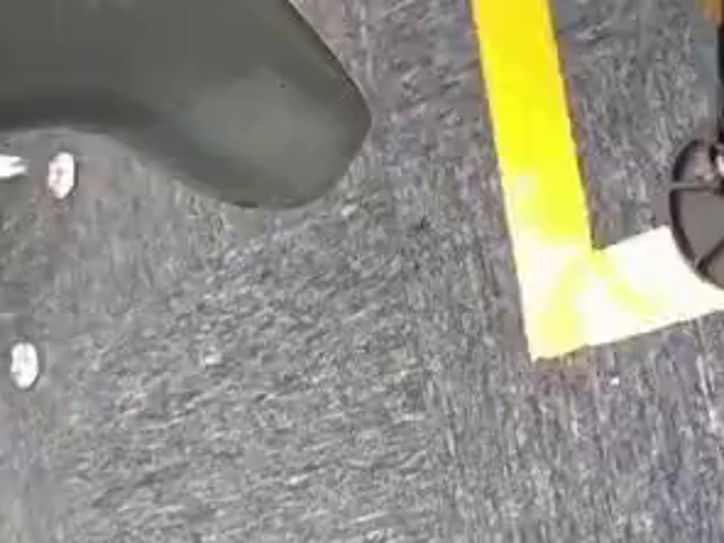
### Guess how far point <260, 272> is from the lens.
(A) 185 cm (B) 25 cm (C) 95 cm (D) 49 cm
C

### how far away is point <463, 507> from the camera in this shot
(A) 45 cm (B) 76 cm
B

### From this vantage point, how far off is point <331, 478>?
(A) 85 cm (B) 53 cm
A

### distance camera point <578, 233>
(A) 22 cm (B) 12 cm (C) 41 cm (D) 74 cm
D

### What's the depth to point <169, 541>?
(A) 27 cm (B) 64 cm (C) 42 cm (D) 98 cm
D

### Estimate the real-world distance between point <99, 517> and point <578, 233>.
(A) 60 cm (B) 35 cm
A

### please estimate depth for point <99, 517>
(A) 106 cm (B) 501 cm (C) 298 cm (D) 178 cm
A

